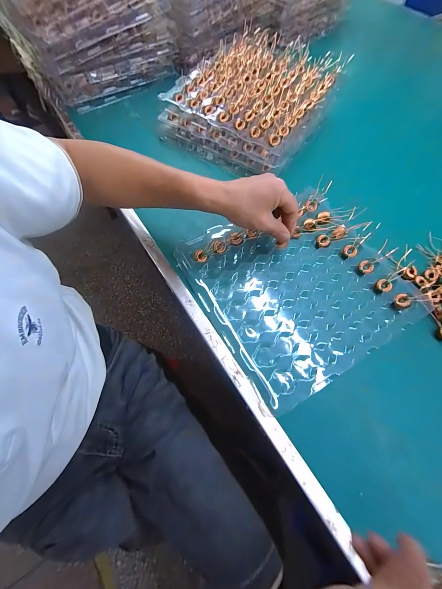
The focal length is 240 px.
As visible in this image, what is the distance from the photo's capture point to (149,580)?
0.71 meters

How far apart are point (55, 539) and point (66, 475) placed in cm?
10.7

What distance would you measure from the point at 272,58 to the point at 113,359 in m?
0.70

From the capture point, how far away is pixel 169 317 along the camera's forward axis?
1.09m

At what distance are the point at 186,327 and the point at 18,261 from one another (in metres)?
0.85

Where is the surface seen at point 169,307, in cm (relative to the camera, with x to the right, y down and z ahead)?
(-23.7, 6.0, 110.5)

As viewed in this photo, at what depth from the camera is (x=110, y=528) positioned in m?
0.35

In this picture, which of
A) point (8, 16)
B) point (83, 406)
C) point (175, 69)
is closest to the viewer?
point (83, 406)

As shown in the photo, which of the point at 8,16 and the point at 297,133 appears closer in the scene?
the point at 297,133

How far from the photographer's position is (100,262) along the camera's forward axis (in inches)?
47.35

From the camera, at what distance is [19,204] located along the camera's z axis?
22.6 cm

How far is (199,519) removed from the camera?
31.7cm

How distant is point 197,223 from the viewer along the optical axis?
41.8 centimetres

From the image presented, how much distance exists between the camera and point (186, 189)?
0.31 meters

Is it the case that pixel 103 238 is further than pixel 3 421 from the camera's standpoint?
Yes

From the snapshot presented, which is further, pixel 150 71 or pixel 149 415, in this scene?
pixel 150 71

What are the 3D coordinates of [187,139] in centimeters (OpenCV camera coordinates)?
(-7.1, -32.8, 50.8)

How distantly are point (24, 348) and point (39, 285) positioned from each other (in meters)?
0.07

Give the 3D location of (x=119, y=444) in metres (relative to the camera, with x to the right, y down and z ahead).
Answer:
(-0.154, 0.226, 0.363)

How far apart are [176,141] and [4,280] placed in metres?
0.45

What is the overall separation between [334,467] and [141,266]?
1110 millimetres

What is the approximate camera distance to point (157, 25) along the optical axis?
1.775 feet

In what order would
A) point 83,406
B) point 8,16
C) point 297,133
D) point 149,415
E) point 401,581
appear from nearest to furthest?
point 401,581 < point 83,406 < point 149,415 < point 297,133 < point 8,16
